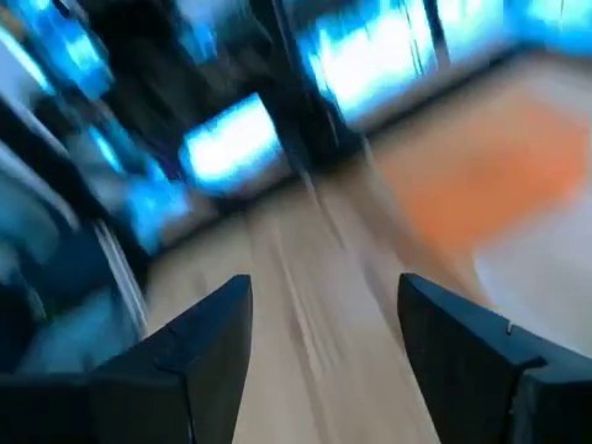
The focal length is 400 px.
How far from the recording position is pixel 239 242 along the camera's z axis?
0.62 meters

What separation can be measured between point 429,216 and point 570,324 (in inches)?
7.42

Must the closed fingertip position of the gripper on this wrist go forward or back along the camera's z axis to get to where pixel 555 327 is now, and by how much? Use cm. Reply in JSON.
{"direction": "forward", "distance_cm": 21.2}

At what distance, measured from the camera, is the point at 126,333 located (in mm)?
590

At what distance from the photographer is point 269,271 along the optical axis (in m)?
0.54

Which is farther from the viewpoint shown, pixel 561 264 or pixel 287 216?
pixel 287 216

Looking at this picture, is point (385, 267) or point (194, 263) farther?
point (194, 263)

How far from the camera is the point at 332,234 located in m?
0.53

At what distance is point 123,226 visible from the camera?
0.65 m

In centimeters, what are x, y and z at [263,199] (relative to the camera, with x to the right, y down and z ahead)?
(-5.5, -3.8, 66.9)

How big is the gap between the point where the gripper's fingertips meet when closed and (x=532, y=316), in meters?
0.30

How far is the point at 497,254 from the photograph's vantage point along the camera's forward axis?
39.5 centimetres

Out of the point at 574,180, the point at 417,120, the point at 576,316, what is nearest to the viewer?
the point at 576,316

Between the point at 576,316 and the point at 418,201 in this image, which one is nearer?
the point at 576,316

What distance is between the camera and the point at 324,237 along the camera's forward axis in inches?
21.11

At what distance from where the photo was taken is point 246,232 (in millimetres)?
631

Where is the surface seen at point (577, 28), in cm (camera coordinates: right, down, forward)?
(40.9, -28.1, 57.8)

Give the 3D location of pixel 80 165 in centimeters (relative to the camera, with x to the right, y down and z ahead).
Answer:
(-31.8, -8.3, 58.6)

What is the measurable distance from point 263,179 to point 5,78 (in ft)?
1.24

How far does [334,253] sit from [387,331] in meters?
0.14

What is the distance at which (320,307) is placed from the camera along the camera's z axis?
452 mm

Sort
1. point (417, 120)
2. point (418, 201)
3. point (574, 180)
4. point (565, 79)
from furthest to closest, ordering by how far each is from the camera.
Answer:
point (417, 120), point (565, 79), point (418, 201), point (574, 180)

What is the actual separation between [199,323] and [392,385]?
320 millimetres

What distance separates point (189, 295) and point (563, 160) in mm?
502

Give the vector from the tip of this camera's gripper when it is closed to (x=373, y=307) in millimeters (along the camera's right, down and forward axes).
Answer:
(70, 71, 309)

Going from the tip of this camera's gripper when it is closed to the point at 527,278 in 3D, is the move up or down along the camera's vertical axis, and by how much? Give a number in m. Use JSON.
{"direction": "down", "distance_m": 0.032}
